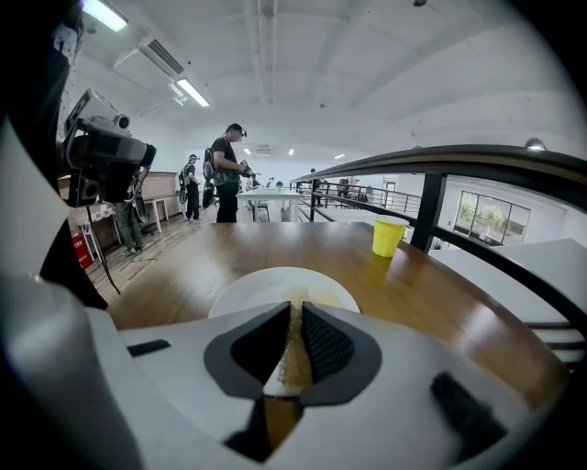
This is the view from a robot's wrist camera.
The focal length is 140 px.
Report the point-to-point distance between point (235, 273) and point (379, 121). Answer in meters. Format: JSON
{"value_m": 5.28}
please estimate depth for point (305, 336)
Answer in meters. Format: JSON
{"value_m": 0.10}
Work out which of point (235, 273) and point (395, 136) is closer to the camera. Format: JSON
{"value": "point (235, 273)"}
How far from the camera would you say point (306, 149) is, in meters? Format: JSON
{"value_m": 3.75}
Compute the norm of the vector from point (305, 336) to point (306, 149). Answer in meters. Format: JSON
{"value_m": 4.53}
Could you tell me how far apart point (325, 160) and point (327, 112) really are, in meters? Format: JSON
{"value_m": 1.42}
Along the viewing direction, how far away is point (379, 121), in meters? Format: JSON
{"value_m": 3.11}
Point (325, 160) — depth, in meters? Format: JSON
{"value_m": 3.96}
